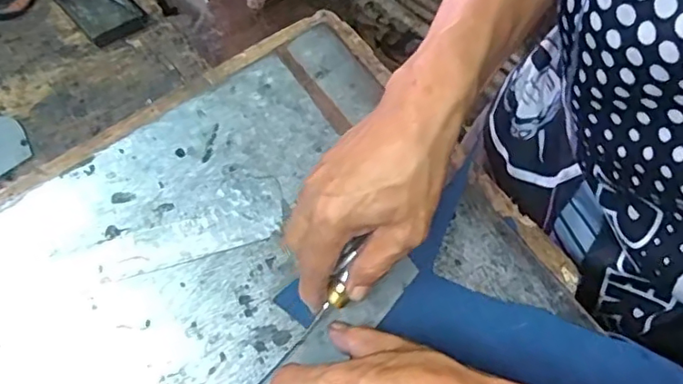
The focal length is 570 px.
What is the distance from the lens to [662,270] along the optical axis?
13.87 inches

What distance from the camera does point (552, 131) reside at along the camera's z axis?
493 millimetres

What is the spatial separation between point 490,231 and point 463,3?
17.0 cm

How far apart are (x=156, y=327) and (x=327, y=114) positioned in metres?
0.199

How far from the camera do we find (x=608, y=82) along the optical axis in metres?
0.301

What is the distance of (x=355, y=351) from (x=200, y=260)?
133 millimetres

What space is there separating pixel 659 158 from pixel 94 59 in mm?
466

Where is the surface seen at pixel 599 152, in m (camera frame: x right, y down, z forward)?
(0.164, -0.025, 0.354)

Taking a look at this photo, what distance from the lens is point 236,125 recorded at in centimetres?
45.6

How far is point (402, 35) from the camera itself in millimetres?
1749

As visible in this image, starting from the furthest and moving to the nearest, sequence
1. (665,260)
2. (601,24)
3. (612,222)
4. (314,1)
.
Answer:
(314,1)
(612,222)
(665,260)
(601,24)

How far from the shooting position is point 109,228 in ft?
1.385

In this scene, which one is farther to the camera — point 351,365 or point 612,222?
point 612,222

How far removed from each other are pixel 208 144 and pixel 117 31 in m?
0.171

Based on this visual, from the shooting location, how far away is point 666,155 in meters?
0.296

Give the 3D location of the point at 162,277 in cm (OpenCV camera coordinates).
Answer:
(-12.4, 5.9, 40.8)

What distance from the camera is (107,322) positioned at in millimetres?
398

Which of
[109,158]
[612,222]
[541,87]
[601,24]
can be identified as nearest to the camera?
[601,24]

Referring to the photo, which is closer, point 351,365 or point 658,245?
point 351,365

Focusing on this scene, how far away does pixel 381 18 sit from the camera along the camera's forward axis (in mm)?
1743

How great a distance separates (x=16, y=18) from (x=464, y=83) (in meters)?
0.454

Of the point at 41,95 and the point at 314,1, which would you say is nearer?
the point at 41,95

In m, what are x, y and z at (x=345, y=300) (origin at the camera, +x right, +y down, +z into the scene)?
(0.003, 0.070, 0.376)
